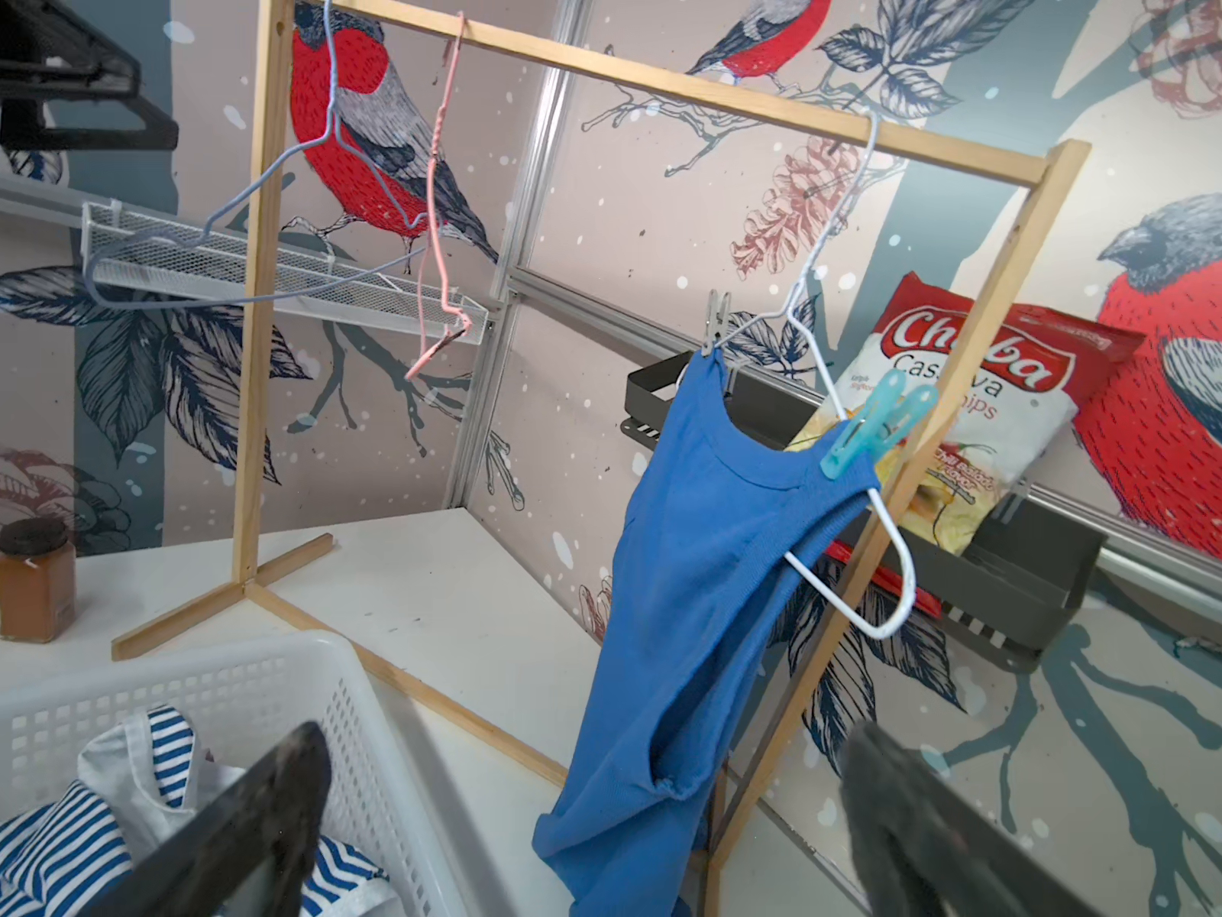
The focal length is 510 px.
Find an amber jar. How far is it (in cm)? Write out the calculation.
Location: (37, 552)
Endpoints: (33, 518), (33, 641)
Size in the image = 641 - 518 = 123 px
Actual size ≈ 11.1 cm
Distance from the camera = focal length * actual size / size in the image = 510 * 11.1 / 123 = 46.0 cm
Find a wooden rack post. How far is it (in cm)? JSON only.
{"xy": [1045, 173], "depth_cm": 29.5}
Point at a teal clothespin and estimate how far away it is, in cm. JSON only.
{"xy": [887, 418], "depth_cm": 23.8}
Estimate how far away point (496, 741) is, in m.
0.55
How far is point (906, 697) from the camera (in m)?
0.55
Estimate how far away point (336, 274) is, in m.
0.69
